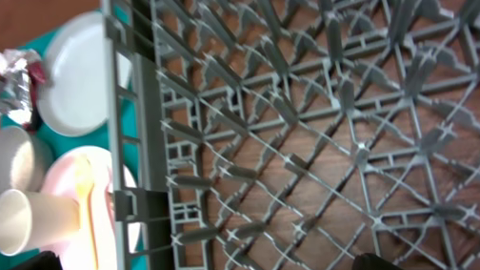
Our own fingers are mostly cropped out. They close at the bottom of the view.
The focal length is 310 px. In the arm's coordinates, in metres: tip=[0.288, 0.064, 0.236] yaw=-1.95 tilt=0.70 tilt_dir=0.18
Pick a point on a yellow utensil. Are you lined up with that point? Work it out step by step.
Yellow utensil: at (85, 181)
Going straight down, the gripper lands at: (300, 223)
Offset right in the picture ≈ -0.289 m
Offset up in the picture ≈ 0.046 m
Picture right, in the arm's axes = (cos(yaw), sin(yaw)) = (cos(-1.95), sin(-1.95)) = (-0.370, -0.929)
Picture up, in the arm's axes = (-sin(yaw), cos(yaw)) = (0.929, -0.370)
Move = offset right · picture right + offset up · picture up = -0.289 · (-0.370, -0.929) + 0.046 · (0.929, -0.370) = (0.150, 0.251) m
New position = tip + move = (0.288, 0.064) + (0.150, 0.251) = (0.438, 0.315) m
Distance to move = √(0.150² + 0.251²) = 0.292 m
Lined up (within 0.02 m)? 0.292 ≥ 0.02, so no
